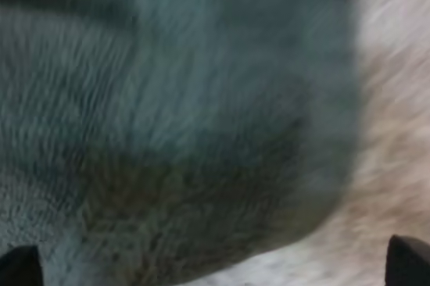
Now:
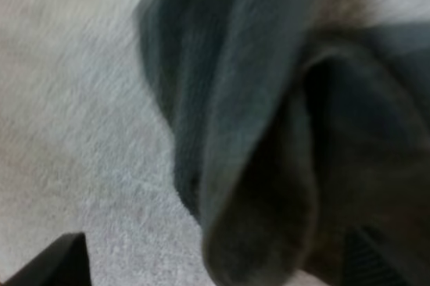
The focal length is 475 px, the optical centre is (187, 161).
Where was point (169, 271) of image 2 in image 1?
out of view
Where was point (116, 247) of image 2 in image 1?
out of view
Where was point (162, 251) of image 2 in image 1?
out of view
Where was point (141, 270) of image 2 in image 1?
out of view
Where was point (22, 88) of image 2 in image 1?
out of view
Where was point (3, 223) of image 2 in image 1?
out of view
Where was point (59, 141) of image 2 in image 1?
out of view
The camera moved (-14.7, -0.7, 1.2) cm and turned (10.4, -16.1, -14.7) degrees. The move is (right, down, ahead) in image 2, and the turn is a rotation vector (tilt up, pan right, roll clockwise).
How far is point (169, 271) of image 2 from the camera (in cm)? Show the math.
Match in image 1: out of view, so can't triangulate
Depth by eye ≈ 26.0 cm
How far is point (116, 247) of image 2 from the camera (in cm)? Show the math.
Match in image 1: out of view, so can't triangulate
Depth by eye ≈ 27.8 cm
